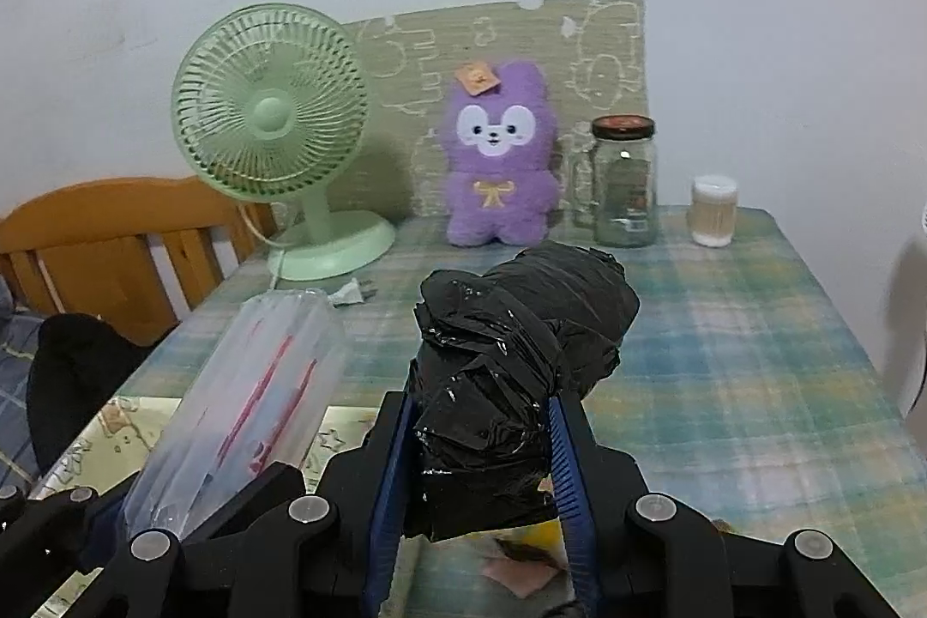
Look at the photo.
In a left-right flipped copy of this picture, which side would the green fan be on relative to the jar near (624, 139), right or left? Return JSON.

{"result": "right"}

A hand sweeping in sideways from the right side of the frame would come level with which one first, the purple plush toy or the green fan? Return JSON.

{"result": "the purple plush toy"}

Say someone nudges the jar straight toward the middle of the picture. Would it slide left or right? Return JSON.

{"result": "left"}

